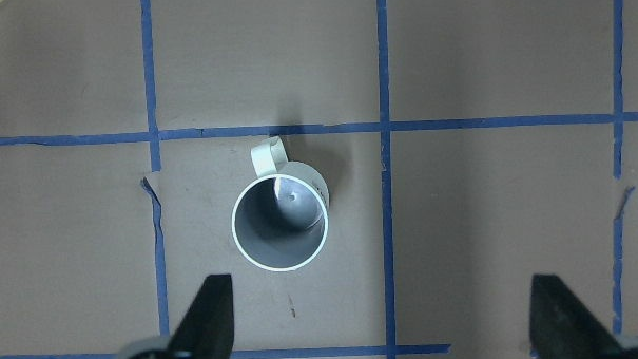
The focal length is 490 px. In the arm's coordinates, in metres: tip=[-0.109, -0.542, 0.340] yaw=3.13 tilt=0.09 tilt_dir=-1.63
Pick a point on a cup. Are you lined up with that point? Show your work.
Cup: at (279, 213)
Spot straight below the gripper: (354, 160)
Error right in the image ≈ -0.077 m
Error up in the image ≈ -0.055 m
Image right, in the arm's axes = (cos(yaw), sin(yaw)) = (cos(3.13), sin(3.13)) = (-1.000, 0.012)
Image up, in the arm's axes = (-sin(yaw), cos(yaw)) = (-0.012, -1.000)
Move = error right * image right + error up * image up = -0.077 * (-1.000, 0.012) + (-0.055) * (-0.012, -1.000) = (0.078, 0.054) m
Target = tip + move = (-0.109, -0.542) + (0.078, 0.054) = (-0.031, -0.488) m
Length of the move = sqrt(0.078^2 + 0.054^2) = 0.095 m
Lined up (within 0.02 m)? 0.095 >= 0.02, so no
